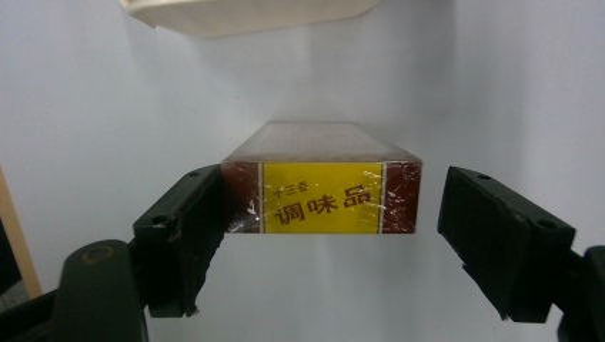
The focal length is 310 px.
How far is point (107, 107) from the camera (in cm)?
20.5
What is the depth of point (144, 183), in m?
0.217
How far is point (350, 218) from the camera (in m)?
0.095
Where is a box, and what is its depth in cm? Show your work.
Pixel: (320, 180)
Edges: (223, 177), (420, 177)
Size in the image = 420 - 223 = 197 px
Physical size ~ 5.6 cm
Depth = focal length * physical size / size in the image = 310 * 5.6 / 197 = 8.8 cm
